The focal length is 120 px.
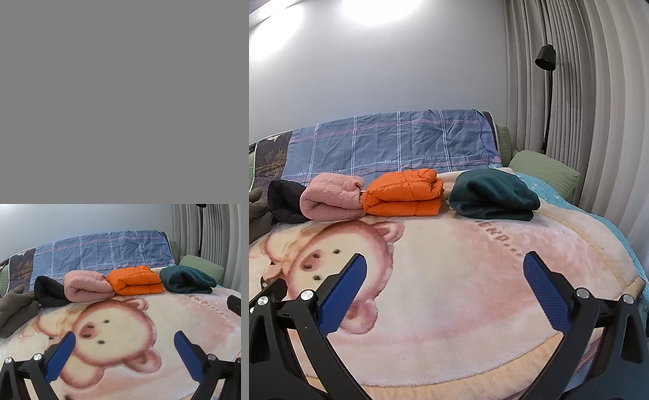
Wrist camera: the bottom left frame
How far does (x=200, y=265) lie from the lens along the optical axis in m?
0.924

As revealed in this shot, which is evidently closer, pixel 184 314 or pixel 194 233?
pixel 184 314

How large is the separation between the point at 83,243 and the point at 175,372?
1.241 meters

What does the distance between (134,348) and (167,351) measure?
0.256 feet

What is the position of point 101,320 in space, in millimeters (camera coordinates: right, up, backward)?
(-60, -59, -381)

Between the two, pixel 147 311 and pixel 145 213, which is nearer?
pixel 147 311

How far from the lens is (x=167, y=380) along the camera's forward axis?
18.2 centimetres

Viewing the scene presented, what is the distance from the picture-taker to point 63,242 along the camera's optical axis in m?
1.034

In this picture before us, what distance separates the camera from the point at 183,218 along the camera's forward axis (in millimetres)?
1099

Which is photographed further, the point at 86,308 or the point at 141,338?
the point at 86,308

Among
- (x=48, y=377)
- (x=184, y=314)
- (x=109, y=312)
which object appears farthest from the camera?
(x=109, y=312)

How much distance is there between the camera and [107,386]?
182 millimetres

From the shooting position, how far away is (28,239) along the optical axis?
37.67 inches

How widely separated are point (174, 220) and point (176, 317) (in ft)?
5.183

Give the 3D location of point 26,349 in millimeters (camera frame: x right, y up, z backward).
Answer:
(-274, -141, -254)

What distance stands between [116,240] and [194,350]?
49.57 inches

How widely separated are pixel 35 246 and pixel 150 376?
4.988 ft

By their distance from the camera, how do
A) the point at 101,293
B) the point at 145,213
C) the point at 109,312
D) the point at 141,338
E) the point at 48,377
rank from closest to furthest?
1. the point at 48,377
2. the point at 141,338
3. the point at 109,312
4. the point at 101,293
5. the point at 145,213

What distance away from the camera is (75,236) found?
110.8 centimetres

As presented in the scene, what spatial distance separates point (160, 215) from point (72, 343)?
1.723 meters

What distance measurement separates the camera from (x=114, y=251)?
44.21 inches

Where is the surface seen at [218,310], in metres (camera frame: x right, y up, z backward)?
(0.354, -0.035, -0.328)

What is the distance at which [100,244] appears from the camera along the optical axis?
110.7cm
